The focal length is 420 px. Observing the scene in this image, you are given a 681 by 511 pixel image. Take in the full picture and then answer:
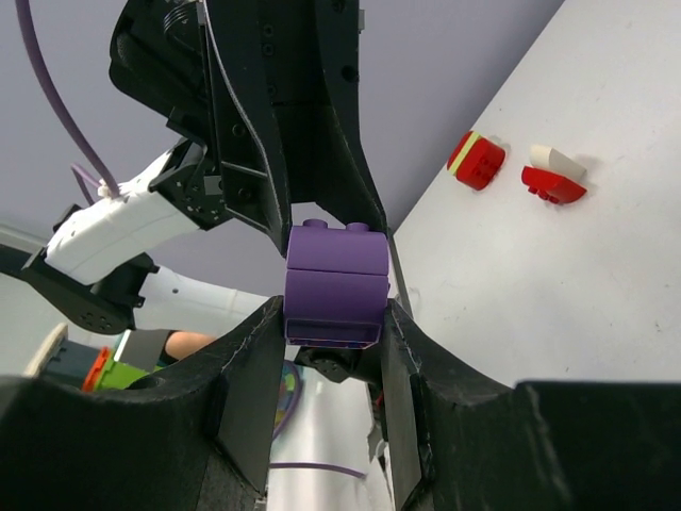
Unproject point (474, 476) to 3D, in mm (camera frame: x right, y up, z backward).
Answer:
(14, -24, -45)

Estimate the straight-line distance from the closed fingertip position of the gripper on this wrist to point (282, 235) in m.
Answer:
0.03

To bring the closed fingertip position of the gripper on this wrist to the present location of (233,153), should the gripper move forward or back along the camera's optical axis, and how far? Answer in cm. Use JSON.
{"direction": "forward", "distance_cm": 3.4}

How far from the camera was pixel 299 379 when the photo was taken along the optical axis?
2.921 ft

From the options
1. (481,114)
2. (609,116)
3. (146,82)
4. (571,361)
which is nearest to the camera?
(146,82)

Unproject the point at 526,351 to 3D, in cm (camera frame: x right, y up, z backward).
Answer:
(16.5, -9.2, -38.7)

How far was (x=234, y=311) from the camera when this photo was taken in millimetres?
493

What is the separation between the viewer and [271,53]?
18.5 centimetres

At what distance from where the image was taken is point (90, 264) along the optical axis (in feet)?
1.35

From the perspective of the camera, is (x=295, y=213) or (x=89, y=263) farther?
(x=295, y=213)

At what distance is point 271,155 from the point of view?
6.25 inches

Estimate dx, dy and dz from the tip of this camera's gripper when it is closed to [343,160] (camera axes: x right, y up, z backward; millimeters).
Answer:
(3, 57, -22)

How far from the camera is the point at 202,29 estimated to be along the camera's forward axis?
6.85 inches

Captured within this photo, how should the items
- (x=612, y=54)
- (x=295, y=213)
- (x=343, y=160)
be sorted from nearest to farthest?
(x=343, y=160) < (x=612, y=54) < (x=295, y=213)

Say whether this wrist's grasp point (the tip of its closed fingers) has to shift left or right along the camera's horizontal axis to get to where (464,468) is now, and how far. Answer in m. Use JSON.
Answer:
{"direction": "right", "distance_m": 0.019}

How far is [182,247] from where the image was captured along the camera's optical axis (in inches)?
31.89

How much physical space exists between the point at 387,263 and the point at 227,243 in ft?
2.36

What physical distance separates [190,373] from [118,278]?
1.436 feet

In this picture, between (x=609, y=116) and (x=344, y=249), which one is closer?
(x=344, y=249)

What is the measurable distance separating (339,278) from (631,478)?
103 mm

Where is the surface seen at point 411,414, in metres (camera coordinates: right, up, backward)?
(0.010, -0.026, -0.067)

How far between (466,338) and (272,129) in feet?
1.24

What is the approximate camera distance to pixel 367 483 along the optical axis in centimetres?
53.7

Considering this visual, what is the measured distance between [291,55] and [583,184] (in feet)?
1.08

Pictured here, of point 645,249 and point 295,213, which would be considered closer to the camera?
point 645,249

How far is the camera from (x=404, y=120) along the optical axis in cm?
68.8
